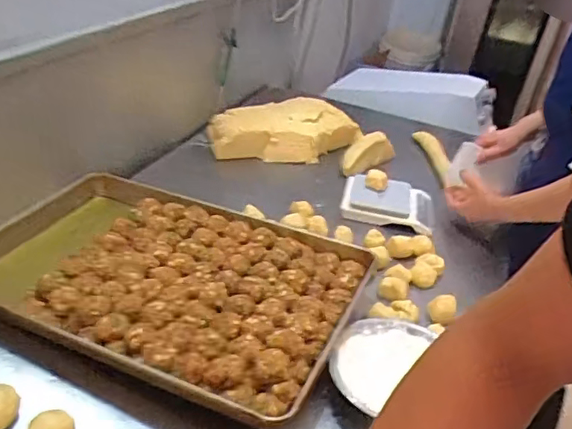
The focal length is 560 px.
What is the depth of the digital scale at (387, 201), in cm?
117.0
